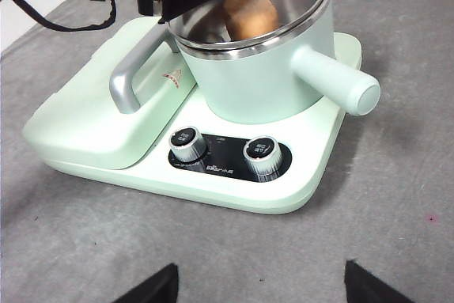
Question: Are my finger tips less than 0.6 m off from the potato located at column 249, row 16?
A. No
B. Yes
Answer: B. Yes

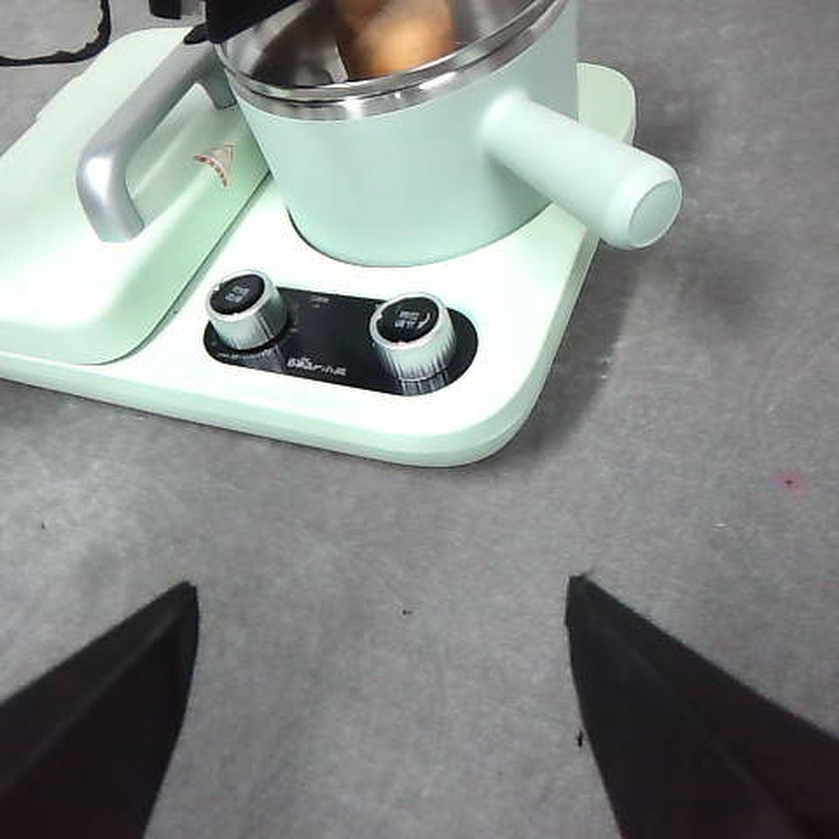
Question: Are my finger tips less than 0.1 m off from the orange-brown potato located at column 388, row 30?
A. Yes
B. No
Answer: B. No

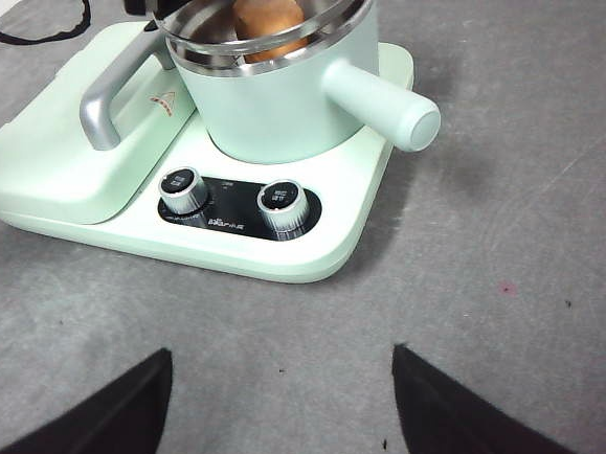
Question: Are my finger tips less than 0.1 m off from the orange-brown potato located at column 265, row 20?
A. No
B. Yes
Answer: A. No

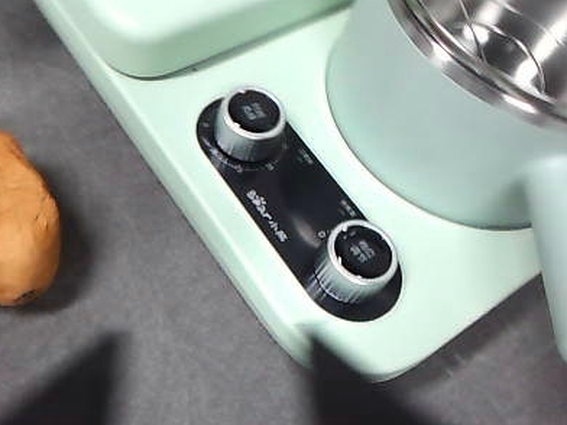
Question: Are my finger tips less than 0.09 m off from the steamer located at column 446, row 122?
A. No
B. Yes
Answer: A. No

